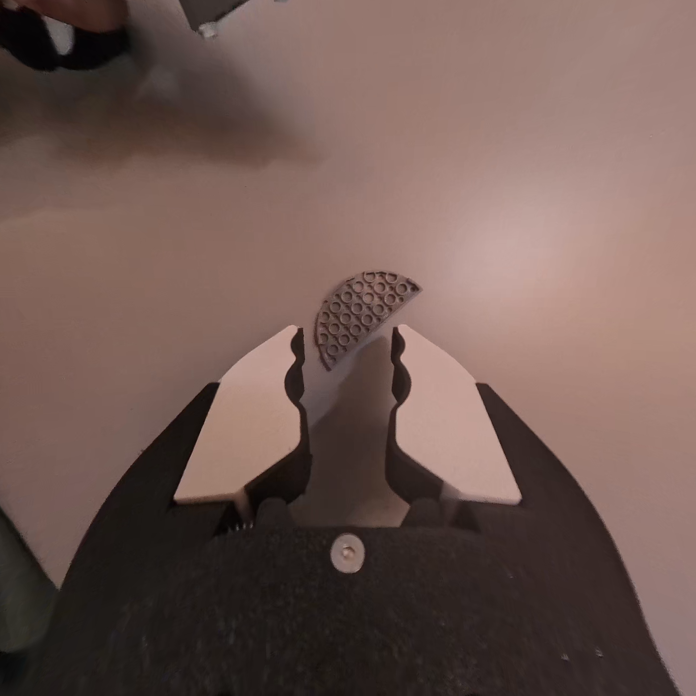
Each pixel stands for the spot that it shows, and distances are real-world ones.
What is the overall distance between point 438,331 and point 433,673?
13.6 cm

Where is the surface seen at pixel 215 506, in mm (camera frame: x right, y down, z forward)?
(-27, 33, 60)

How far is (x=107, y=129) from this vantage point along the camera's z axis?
16.5 cm

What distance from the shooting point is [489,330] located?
0.156m

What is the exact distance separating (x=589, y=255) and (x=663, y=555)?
162 millimetres

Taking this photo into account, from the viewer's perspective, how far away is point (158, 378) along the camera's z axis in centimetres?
16.7

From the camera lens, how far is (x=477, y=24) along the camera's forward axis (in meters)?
0.153

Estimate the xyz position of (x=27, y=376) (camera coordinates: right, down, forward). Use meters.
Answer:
(-0.188, 0.017, 0.171)

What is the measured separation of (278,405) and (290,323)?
85mm

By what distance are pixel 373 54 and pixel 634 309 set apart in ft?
0.631

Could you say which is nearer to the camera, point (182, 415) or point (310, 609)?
point (310, 609)

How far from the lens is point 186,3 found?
10.3 cm

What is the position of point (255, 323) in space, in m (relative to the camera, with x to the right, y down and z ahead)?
(-0.052, -0.014, 0.163)

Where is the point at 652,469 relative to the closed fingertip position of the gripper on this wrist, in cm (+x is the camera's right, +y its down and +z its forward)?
(15.9, 7.2, 0.9)

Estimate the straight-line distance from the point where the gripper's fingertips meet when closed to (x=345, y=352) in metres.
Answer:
0.020

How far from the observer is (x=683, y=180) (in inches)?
5.86

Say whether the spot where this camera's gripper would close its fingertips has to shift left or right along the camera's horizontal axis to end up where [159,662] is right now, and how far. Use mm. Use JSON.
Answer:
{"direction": "left", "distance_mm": 25}

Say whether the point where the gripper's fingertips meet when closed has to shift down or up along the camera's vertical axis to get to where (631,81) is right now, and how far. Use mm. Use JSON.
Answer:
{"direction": "up", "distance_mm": 128}

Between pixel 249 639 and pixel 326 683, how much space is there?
0.012 m

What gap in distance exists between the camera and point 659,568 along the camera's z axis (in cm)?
15.4

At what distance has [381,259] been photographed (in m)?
0.159

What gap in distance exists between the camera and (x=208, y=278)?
0.164 metres

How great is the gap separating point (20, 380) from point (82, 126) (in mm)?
150

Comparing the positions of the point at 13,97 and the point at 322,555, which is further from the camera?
the point at 13,97

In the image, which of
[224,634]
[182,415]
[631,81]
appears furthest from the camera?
[631,81]

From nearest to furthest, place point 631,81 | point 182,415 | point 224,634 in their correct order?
point 224,634 < point 182,415 < point 631,81

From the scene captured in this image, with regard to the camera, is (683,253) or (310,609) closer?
(310,609)
